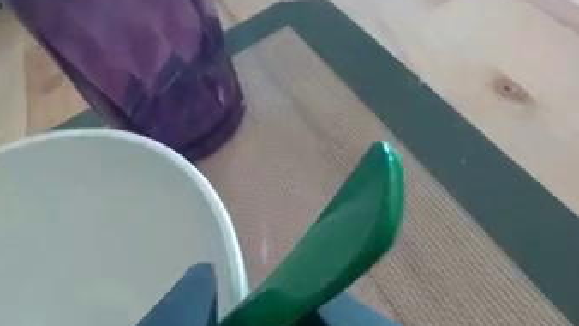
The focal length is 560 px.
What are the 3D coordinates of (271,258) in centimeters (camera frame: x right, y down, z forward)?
(-0.7, 3.5, 20.6)

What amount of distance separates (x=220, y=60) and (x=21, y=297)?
0.13 meters

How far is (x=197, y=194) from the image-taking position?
134 millimetres

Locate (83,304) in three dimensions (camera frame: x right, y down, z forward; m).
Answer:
(-0.069, 0.047, 0.176)

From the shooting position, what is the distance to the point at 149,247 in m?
0.16

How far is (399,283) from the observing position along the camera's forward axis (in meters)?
0.18

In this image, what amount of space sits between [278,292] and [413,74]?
187 mm

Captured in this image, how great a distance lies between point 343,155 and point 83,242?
0.11 m

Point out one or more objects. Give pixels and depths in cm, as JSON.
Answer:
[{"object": "green utensil", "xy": [338, 244], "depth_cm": 7.4}]

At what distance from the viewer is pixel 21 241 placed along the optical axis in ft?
0.57

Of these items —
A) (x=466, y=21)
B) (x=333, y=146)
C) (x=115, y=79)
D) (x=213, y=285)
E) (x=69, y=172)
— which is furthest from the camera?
(x=466, y=21)

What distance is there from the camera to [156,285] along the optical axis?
16.1 centimetres

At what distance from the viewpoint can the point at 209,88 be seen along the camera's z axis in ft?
0.79

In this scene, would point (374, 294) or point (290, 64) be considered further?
point (290, 64)

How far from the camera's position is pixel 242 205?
0.750 feet

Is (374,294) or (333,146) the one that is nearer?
(374,294)

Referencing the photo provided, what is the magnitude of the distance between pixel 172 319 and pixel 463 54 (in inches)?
8.18

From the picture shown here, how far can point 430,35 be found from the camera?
26.7cm
